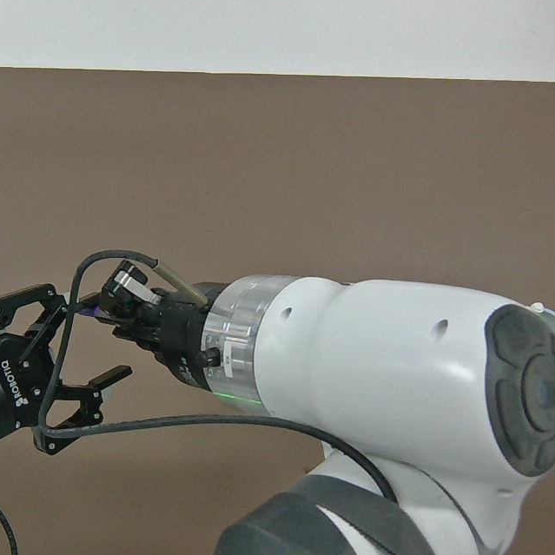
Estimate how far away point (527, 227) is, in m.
0.899
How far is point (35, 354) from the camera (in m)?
0.502
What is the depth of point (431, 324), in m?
0.256
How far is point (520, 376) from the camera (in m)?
0.242
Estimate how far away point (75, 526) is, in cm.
83.1
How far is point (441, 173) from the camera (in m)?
0.923
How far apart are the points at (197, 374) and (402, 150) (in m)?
0.687
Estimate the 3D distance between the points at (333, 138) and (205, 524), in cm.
60.8
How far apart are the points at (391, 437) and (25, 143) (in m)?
0.810
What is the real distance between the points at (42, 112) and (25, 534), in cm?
62.7
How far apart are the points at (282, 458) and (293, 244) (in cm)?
31.5
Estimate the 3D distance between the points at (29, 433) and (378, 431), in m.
0.682
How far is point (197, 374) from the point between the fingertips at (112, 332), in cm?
20.3
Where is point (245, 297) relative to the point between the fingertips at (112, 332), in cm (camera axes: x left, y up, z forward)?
-11.2, 3.1, -22.1
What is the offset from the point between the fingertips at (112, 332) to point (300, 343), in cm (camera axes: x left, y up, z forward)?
-13.7, 0.7, -26.5
